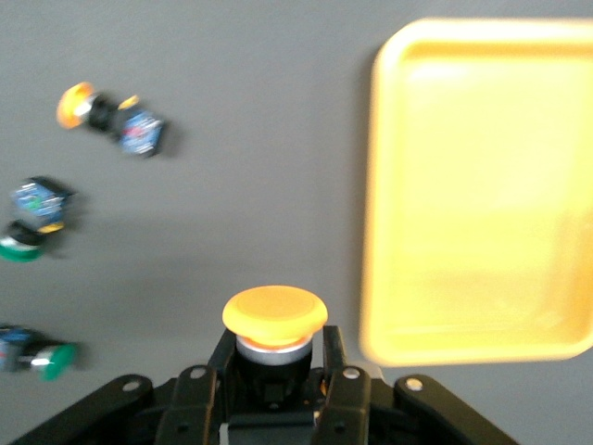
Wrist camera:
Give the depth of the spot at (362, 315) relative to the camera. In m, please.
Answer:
0.40 m
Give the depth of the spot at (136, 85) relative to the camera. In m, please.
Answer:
0.33 m
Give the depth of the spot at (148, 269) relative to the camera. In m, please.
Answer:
0.38 m
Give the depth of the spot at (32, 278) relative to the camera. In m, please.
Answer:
0.37 m
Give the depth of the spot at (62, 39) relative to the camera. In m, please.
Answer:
0.31 m
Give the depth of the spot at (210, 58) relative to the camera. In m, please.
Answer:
0.32 m
